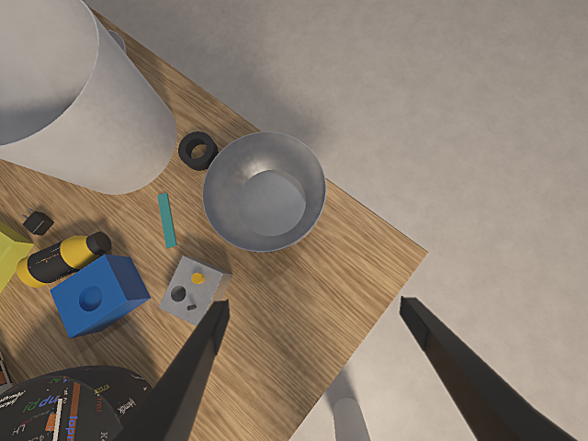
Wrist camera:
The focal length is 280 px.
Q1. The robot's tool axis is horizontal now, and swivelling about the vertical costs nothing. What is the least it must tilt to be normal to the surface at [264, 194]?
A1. 90°

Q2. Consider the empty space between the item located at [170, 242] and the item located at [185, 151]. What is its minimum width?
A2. 5 centimetres

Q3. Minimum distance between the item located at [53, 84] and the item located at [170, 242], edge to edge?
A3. 3 centimetres

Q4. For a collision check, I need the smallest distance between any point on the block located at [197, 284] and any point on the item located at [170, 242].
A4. 3 centimetres

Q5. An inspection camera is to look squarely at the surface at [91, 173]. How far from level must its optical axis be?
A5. 2°

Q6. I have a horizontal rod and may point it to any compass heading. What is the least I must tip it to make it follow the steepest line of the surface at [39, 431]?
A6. 70°

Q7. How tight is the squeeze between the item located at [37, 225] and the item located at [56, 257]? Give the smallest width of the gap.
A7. 4 centimetres

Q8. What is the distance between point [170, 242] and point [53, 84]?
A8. 28 centimetres

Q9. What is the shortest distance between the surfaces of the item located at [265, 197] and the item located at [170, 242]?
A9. 8 centimetres

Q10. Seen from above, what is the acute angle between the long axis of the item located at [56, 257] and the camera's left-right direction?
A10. 23°

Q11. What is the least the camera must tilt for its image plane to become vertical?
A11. 77°

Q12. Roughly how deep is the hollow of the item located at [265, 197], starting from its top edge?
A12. 6 centimetres

